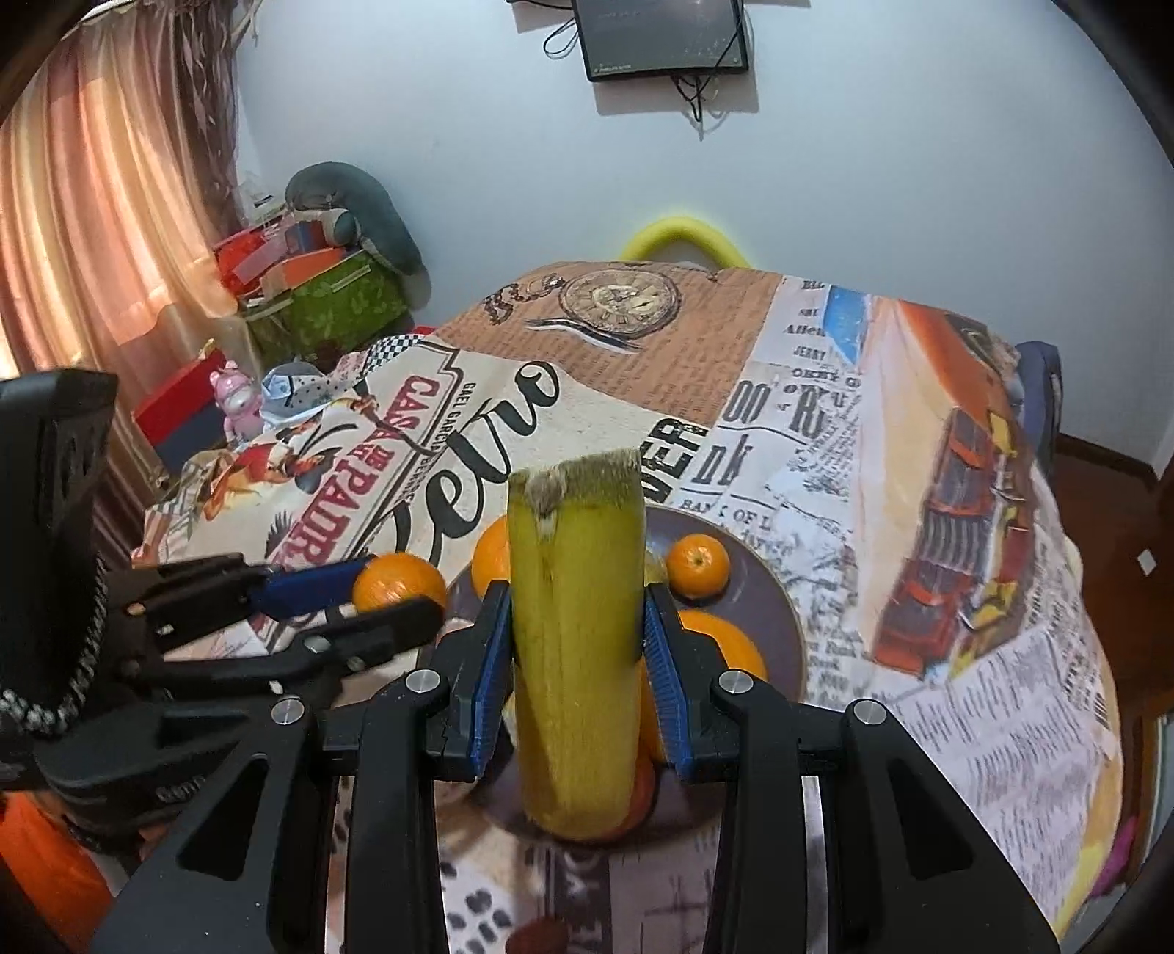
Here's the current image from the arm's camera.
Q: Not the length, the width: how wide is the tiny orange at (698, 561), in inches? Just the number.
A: 1.3
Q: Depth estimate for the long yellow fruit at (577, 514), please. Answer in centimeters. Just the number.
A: 9.7
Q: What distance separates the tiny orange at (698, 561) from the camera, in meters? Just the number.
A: 0.222
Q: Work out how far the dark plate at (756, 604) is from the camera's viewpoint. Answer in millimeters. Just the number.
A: 214
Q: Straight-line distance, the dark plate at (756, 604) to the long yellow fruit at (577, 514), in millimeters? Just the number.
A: 159
